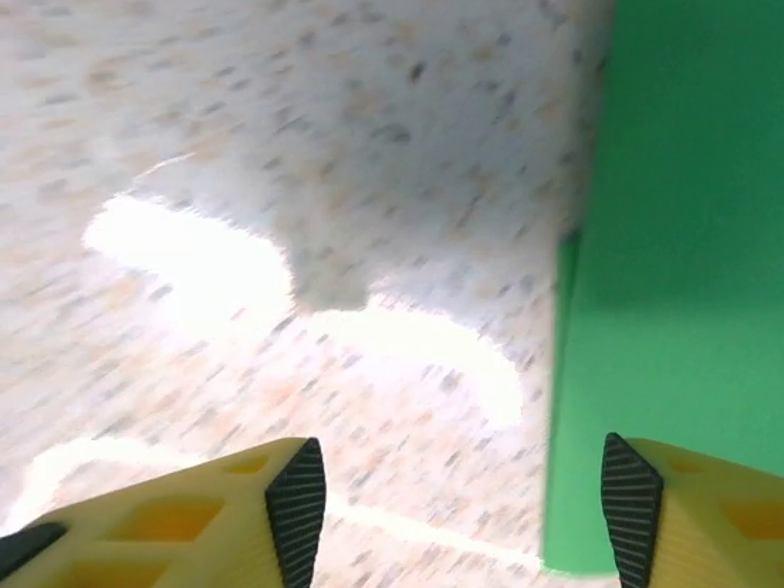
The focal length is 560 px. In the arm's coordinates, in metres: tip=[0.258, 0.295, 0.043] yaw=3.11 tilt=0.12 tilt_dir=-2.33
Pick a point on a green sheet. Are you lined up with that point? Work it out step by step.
Green sheet: at (736, 327)
Going straight down, the gripper lands at: (451, 355)
Gap right in the image ≈ 0.065 m
Gap up in the image ≈ 0.005 m
Image right, in the arm's axes = (cos(yaw), sin(yaw)) = (cos(3.11), sin(3.11)) = (-1.000, 0.032)
Image up, in the arm's axes = (-sin(yaw), cos(yaw)) = (-0.032, -1.000)
Move = gap right × image right + gap up × image up = 0.065 × (-1.000, 0.032) + 0.005 × (-0.032, -1.000) = (-0.065, -0.003) m
New position = tip + move = (0.258, 0.295) + (-0.065, -0.003) = (0.193, 0.292) m
Length of the move = √((-0.065)² + (-0.003)²) = 0.065 m
Lined up (within 0.02 m)? 0.065 ≥ 0.02, so no
